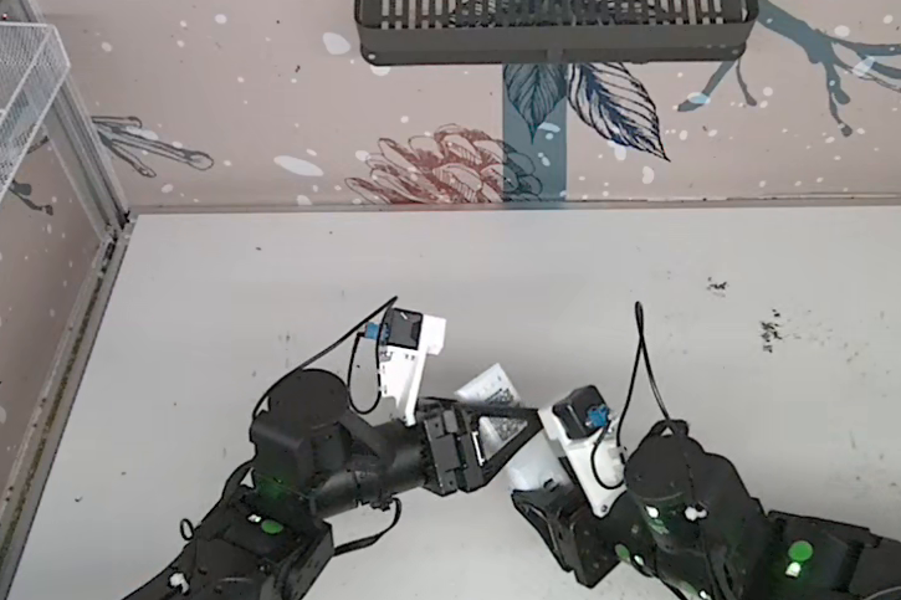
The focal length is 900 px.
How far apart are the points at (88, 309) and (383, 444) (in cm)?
74.8
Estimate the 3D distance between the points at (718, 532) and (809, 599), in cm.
6.5
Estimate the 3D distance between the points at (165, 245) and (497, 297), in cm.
46.7
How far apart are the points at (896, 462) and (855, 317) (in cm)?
20.1
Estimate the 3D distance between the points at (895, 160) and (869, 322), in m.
0.26
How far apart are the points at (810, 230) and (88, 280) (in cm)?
100.0
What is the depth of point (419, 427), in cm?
70.1
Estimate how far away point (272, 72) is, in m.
1.14
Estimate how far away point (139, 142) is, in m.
1.22
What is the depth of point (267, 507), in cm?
65.7
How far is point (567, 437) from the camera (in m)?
0.68
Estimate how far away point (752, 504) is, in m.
0.60
